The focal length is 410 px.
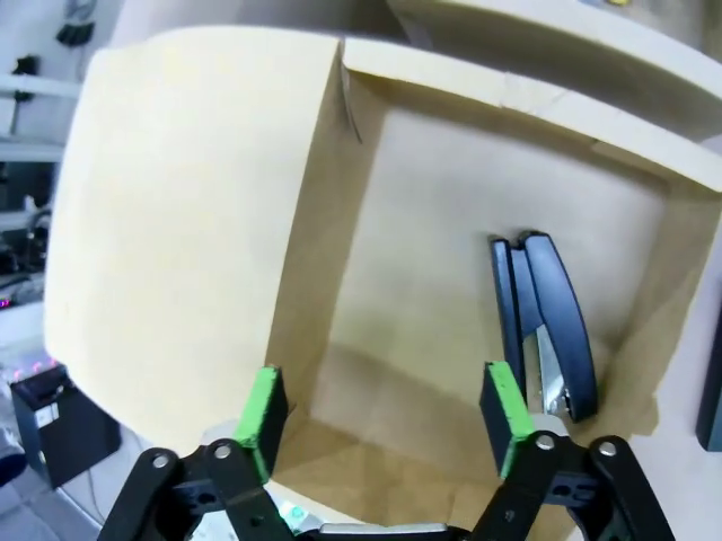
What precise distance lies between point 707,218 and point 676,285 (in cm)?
3.8

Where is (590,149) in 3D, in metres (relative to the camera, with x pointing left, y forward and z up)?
(-0.133, 0.204, 0.075)

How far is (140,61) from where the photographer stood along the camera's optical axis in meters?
0.194

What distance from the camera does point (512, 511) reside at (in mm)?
73

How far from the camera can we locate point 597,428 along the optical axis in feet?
0.656

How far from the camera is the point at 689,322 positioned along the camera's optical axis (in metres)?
0.202

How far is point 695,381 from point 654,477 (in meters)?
0.079

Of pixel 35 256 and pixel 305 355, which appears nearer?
pixel 305 355

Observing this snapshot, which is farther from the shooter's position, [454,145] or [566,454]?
[454,145]

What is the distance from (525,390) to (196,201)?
20.6cm

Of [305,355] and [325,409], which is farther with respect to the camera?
[325,409]

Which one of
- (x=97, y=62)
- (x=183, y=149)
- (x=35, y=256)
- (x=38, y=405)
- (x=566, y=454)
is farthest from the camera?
(x=35, y=256)

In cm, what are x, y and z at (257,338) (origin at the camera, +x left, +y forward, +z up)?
(5.0, 19.5, -2.9)

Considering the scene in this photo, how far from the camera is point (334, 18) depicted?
0.239m

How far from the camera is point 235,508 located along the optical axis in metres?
0.077

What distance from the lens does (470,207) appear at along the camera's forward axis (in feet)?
0.771

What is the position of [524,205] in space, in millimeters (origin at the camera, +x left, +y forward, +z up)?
(-95, 225, 43)

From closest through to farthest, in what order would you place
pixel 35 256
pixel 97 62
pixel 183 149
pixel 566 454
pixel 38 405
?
pixel 566 454 < pixel 183 149 < pixel 97 62 < pixel 38 405 < pixel 35 256

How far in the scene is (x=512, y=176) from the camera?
22.4cm

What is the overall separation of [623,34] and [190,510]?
21.8 cm

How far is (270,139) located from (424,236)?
0.371ft

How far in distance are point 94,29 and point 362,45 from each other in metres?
2.031

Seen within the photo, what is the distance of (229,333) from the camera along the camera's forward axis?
0.199m
